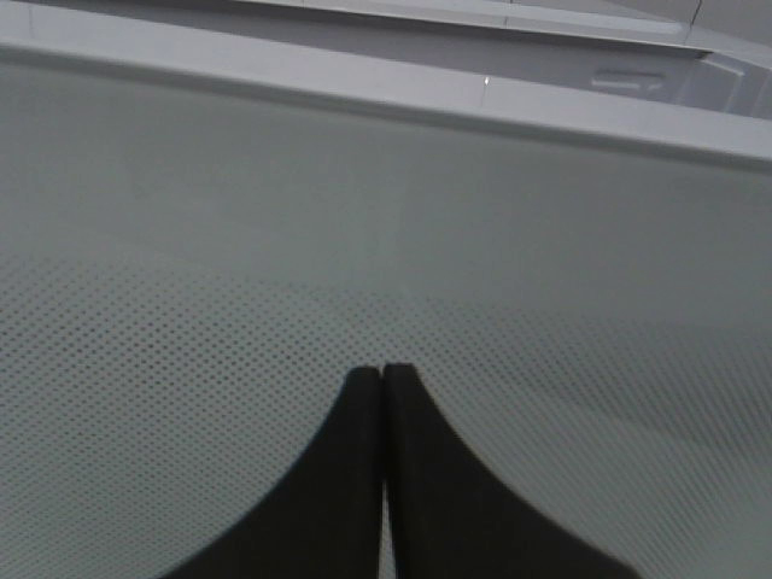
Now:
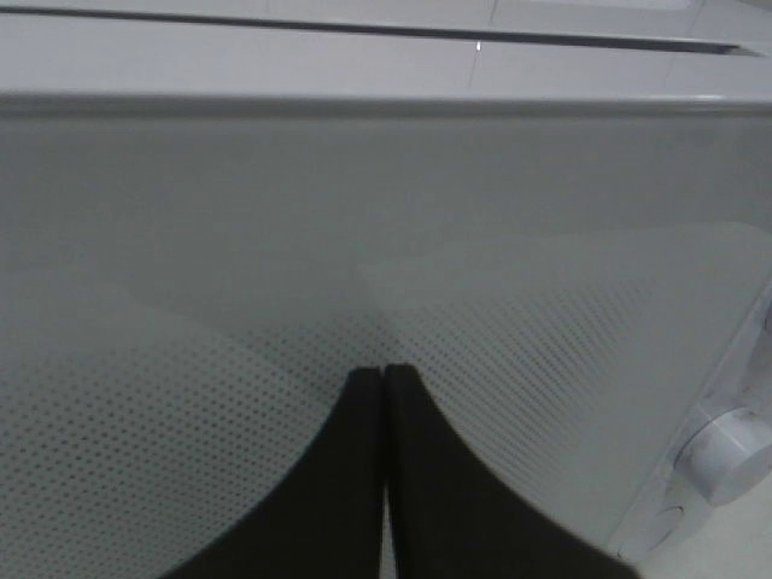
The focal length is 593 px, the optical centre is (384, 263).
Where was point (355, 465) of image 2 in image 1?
on the gripper
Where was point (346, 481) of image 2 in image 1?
on the gripper
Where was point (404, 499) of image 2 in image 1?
on the gripper
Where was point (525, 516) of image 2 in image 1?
on the gripper
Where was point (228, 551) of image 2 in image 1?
on the gripper
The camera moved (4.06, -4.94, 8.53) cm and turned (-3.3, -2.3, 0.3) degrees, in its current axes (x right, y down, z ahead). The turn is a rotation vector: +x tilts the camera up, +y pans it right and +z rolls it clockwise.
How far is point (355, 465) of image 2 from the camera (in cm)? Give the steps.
Match in image 1: it moves with the camera, so can't triangulate
Depth by eye ≈ 8.2 cm
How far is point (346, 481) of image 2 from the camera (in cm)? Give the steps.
Match in image 1: it moves with the camera, so can't triangulate
Depth by eye ≈ 7.8 cm
